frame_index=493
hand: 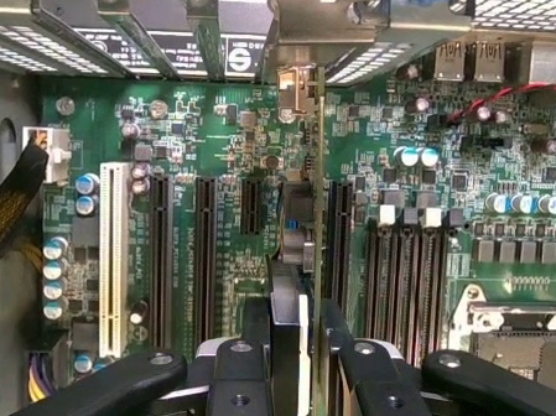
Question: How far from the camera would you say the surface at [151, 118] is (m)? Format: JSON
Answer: {"result_m": 0.217}

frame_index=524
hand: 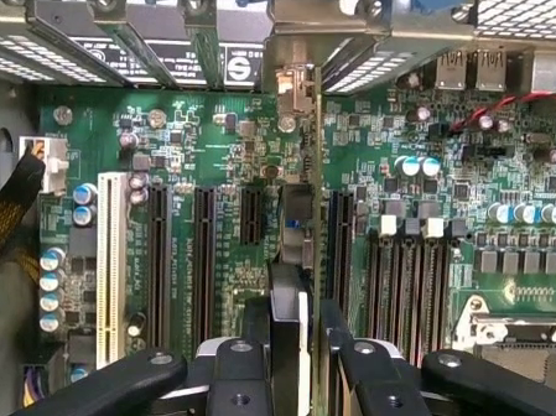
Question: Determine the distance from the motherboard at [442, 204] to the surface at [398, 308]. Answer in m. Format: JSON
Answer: {"result_m": 0.053}

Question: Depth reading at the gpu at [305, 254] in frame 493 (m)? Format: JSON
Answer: {"result_m": 0.156}

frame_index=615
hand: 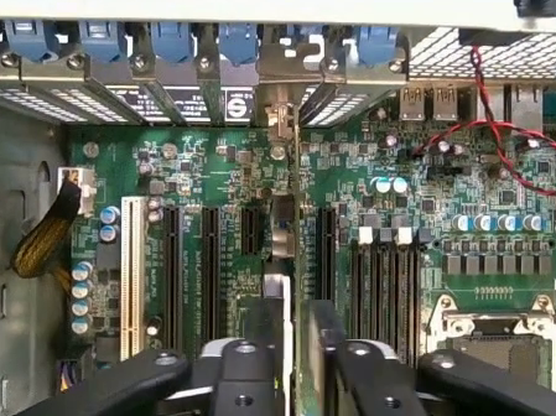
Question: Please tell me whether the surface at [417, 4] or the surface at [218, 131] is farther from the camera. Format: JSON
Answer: {"result": "surface at [218, 131]"}

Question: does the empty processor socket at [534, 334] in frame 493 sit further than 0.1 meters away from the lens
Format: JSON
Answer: {"result": true}

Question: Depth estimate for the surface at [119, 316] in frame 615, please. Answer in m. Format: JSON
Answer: {"result_m": 0.258}

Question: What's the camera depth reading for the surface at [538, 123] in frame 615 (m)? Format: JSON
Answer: {"result_m": 0.246}

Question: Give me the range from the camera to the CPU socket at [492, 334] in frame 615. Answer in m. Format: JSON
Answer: {"result_m": 0.276}

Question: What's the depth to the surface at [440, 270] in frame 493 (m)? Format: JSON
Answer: {"result_m": 0.233}

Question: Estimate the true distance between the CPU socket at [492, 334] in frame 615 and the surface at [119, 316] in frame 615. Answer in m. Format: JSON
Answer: {"result_m": 0.203}

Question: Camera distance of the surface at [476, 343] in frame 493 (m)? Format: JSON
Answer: {"result_m": 0.242}

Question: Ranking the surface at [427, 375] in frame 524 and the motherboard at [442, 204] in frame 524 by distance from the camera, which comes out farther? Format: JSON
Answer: {"result": "motherboard at [442, 204] in frame 524"}

